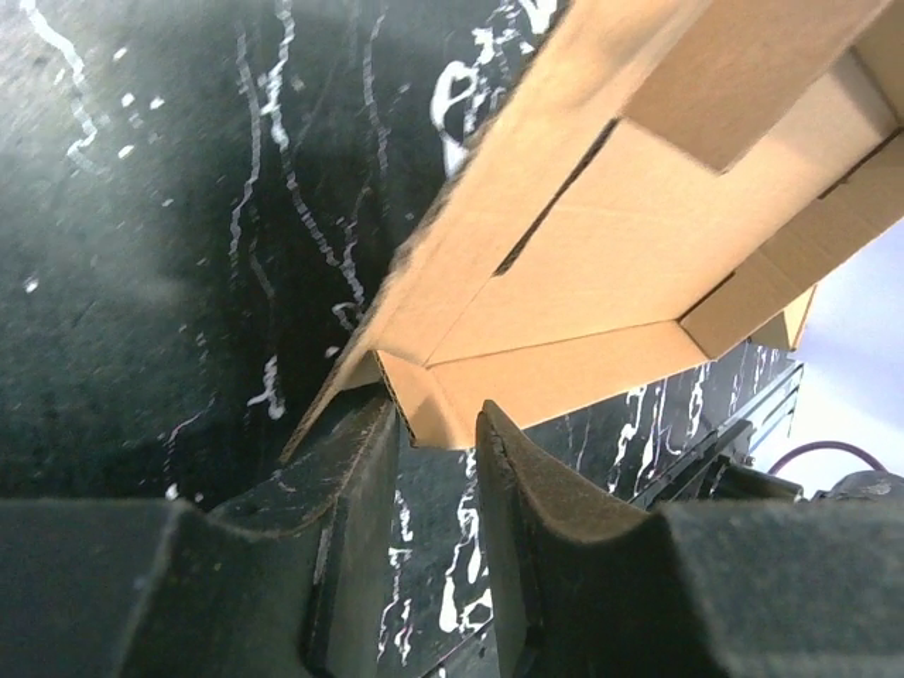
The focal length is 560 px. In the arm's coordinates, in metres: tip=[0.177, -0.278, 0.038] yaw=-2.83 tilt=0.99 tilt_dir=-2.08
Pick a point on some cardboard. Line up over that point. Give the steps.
Cardboard: pixel (588, 264)
Going straight down, the gripper lands at: (431, 411)
Gap right in the picture ≈ 0.067 m
Gap up in the picture ≈ 0.034 m
Picture right, in the arm's axes = (cos(yaw), sin(yaw)) = (cos(-2.83), sin(-2.83)) = (-0.952, -0.307)
Picture up, in the arm's axes = (-sin(yaw), cos(yaw)) = (0.307, -0.952)
Move = gap right × picture right + gap up × picture up = 0.067 × (-0.952, -0.307) + 0.034 × (0.307, -0.952) = (-0.053, -0.053) m
Goal = tip + move = (0.177, -0.278) + (-0.053, -0.053) = (0.124, -0.331) m
Distance to move = √((-0.053)² + (-0.053)²) = 0.075 m
Already lined up (within 0.02 m)? 0.075 ≥ 0.02, so no
